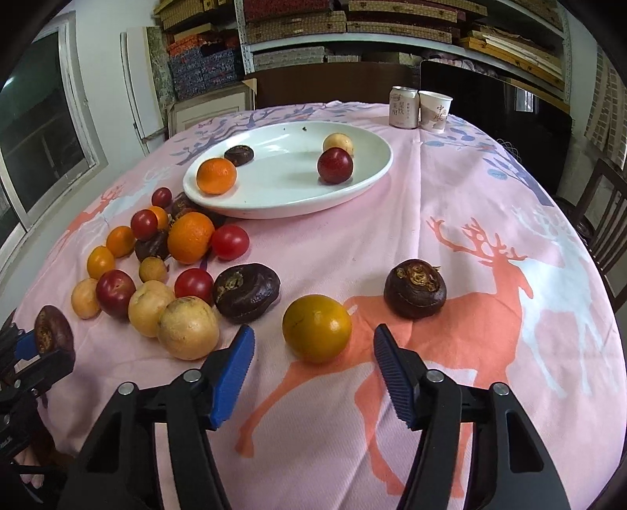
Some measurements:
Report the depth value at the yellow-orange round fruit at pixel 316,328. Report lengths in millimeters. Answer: 117 mm
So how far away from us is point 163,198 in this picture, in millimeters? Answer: 270 mm
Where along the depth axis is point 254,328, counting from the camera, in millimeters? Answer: 150 mm
